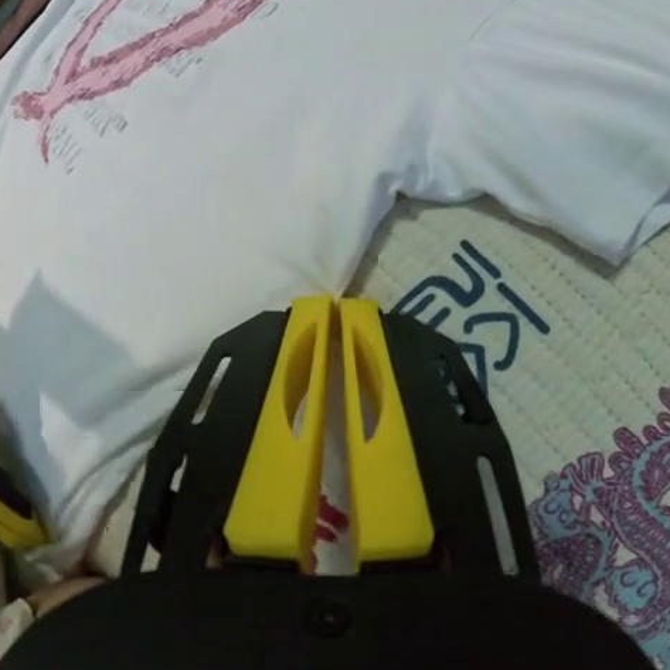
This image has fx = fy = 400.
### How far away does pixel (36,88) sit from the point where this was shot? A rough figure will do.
47 cm

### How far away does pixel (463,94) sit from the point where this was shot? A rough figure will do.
28 cm

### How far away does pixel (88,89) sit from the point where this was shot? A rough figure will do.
41 cm

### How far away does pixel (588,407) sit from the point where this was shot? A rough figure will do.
23 cm

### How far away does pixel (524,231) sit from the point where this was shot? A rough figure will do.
26 cm

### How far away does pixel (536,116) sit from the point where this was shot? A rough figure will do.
27 cm

